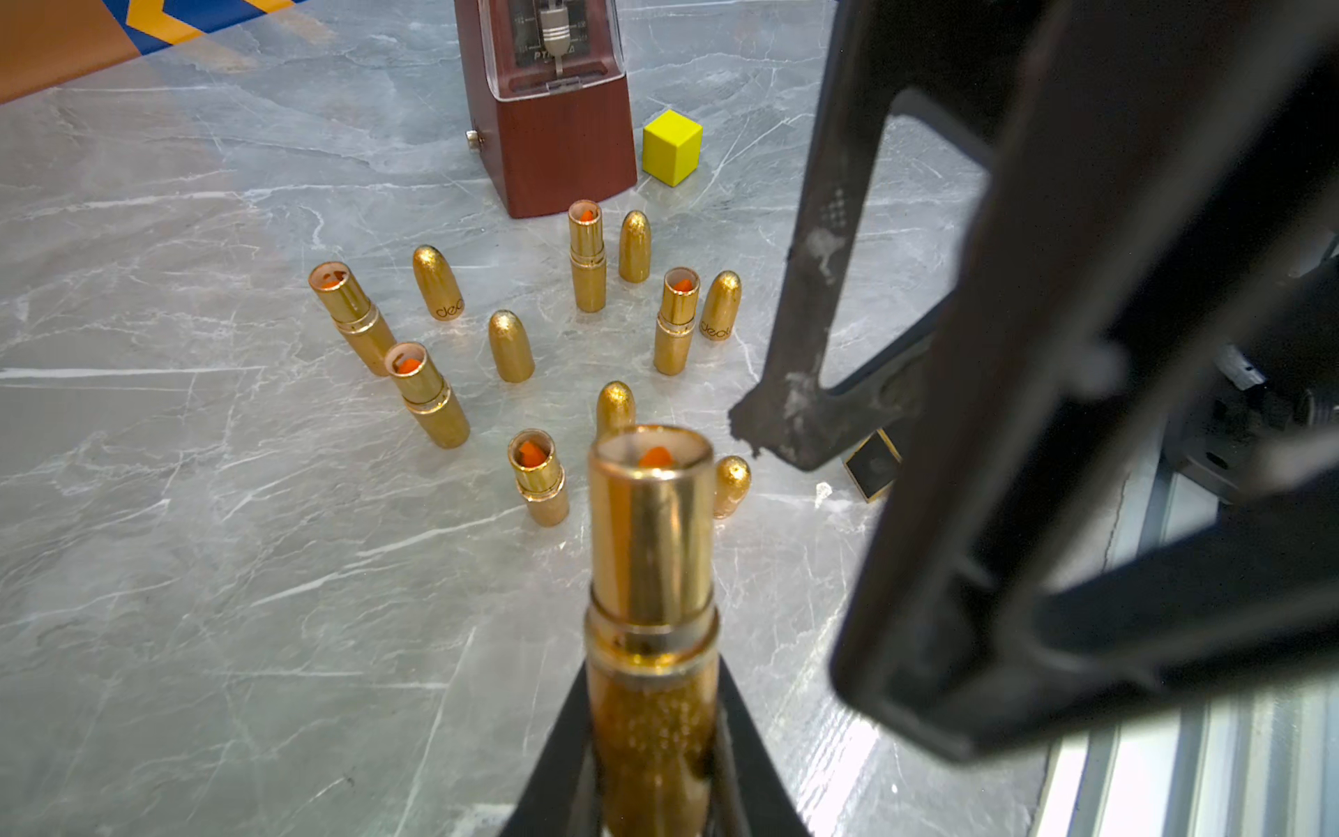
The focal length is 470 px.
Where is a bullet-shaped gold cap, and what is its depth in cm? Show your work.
Pixel: (509, 341)
Endpoints: (500, 310), (519, 381)
Span in the image = √((519 - 500)² + (381 - 310)²) = 73 px
Actual span ≈ 3.8 cm
Distance = focal length · actual span / span in the image = 470 · 3.8 / 73 = 24.5 cm
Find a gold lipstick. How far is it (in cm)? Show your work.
Pixel: (653, 623)
Endpoints: (584, 631), (718, 631)
Span in the image = 718 - 584 = 134 px
Actual span ≈ 1.8 cm
Distance = focal length · actual span / span in the image = 470 · 1.8 / 134 = 6.3 cm
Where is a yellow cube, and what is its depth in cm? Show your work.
Pixel: (671, 137)
Endpoints: (643, 144), (699, 152)
Span in the image = √((699 - 643)² + (152 - 144)²) = 57 px
Actual span ≈ 3.9 cm
Distance = focal length · actual span / span in the image = 470 · 3.9 / 57 = 32.2 cm
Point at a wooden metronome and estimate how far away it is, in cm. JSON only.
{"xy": [541, 50], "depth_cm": 25.5}
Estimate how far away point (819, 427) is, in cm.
9.2
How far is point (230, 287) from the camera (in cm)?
26.6
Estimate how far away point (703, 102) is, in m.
0.384
